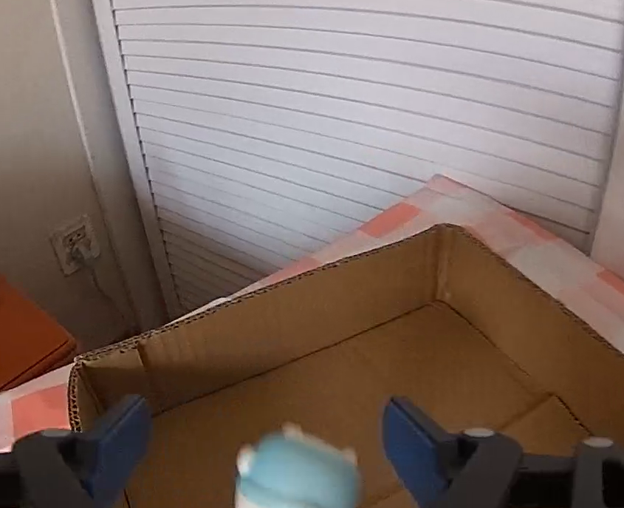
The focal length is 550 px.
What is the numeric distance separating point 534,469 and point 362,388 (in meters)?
0.237

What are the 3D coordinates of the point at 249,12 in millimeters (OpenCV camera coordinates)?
(-68, -279, 590)

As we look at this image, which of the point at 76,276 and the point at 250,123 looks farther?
the point at 76,276

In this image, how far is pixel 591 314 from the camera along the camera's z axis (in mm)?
367

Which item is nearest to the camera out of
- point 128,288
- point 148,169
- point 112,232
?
point 148,169

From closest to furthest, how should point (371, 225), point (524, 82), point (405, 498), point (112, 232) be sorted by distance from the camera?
point (405, 498) < point (524, 82) < point (371, 225) < point (112, 232)

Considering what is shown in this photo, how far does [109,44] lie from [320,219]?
0.432m

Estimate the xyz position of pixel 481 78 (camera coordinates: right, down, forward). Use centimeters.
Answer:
(15.5, -15.8, 46.6)

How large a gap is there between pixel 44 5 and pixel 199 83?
29.4cm

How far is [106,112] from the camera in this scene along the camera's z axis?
84.8 centimetres

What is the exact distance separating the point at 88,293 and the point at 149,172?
0.262m

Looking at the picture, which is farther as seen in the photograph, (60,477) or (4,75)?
(4,75)

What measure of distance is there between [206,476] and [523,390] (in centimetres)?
18.9

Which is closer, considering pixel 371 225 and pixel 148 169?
pixel 371 225

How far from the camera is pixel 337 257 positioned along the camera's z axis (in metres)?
0.468

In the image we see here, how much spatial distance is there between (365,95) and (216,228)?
381 millimetres

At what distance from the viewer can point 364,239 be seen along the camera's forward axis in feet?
1.609

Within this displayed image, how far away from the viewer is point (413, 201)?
0.526m

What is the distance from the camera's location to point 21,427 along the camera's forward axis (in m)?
0.313

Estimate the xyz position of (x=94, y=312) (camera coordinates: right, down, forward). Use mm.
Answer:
(-412, 110, 985)

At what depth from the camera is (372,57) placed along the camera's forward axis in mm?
527

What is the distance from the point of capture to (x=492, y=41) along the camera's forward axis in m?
0.441

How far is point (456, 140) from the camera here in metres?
0.517
